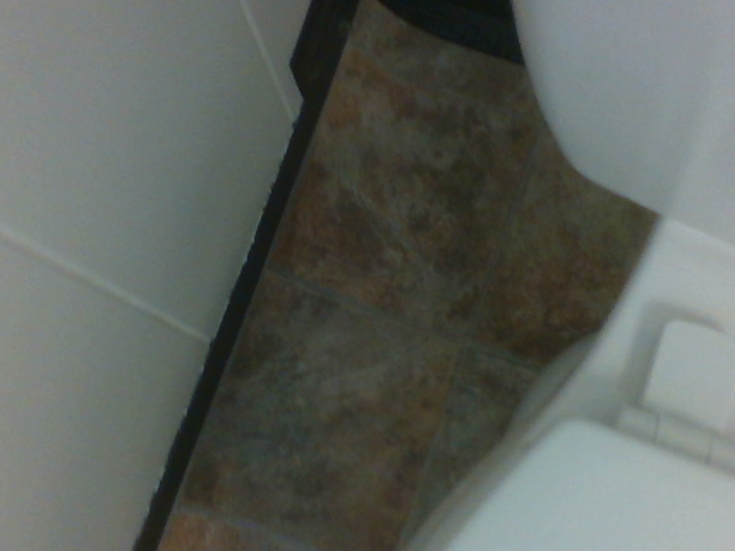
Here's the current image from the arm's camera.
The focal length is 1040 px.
1. So is the point at (234, 409) further from the camera than 26 inches, would you say? Return a boolean.
True
2. Along the viewing direction, how far away is the point at (339, 335)? Roughly is fine.
34 inches
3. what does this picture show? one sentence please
it's a tilted view down at a brown tiled floor between a pale tiled wall and part of a white toilet.
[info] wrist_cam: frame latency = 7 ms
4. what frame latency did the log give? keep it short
the log gave a frame latency of 7 ms.
5. am i right that the seat hinge at (687, 399) is further from camera than the tiled floor at (328, 399)
Return a boolean.
False
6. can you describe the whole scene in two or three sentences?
the camera is looking down at a mottled brown and grey tiled floor, with a pale tiled wall and a dark strip along its base on the left. on the right is part of a white toilet with its lid down. something black is partly visible on the floor at the top.
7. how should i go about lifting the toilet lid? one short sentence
lift it gently by the edge opposite the hinge and swing it up slowly so it doesn't slam.
